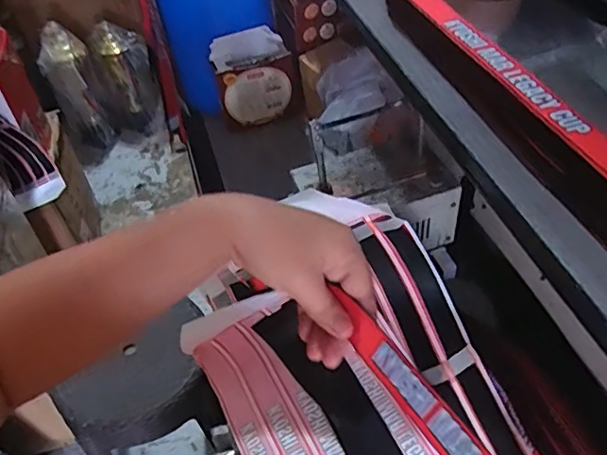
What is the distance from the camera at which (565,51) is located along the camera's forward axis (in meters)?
0.53

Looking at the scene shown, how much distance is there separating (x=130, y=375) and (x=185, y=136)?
46.0 centimetres

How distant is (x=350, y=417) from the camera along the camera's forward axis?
0.58 metres

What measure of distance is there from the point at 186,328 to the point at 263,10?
1.890 ft

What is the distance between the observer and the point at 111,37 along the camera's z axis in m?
1.90

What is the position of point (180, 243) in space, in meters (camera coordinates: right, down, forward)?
(-0.083, 0.011, 0.367)

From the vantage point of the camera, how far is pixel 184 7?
84.5cm

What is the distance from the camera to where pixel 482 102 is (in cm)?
46.7

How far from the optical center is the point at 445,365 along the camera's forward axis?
1.979 ft

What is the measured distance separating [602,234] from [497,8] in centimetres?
36.2

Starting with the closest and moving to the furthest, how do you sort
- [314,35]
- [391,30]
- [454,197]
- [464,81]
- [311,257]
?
1. [311,257]
2. [464,81]
3. [391,30]
4. [454,197]
5. [314,35]

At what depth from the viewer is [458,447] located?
0.30m

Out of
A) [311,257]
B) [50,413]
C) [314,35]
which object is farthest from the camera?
[50,413]

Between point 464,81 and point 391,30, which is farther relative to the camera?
point 391,30

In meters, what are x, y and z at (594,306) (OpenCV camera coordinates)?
(0.175, 0.047, 0.331)

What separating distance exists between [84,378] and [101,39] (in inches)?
51.88

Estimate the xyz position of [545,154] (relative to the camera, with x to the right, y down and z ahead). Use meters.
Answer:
(0.188, -0.057, 0.429)

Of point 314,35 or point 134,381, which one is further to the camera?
point 134,381

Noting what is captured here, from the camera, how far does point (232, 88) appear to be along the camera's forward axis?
2.842ft

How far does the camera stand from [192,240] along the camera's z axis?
1.208ft

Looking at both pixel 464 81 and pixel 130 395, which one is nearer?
pixel 464 81

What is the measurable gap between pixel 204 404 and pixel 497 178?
74.9cm

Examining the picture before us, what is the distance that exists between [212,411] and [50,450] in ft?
2.05
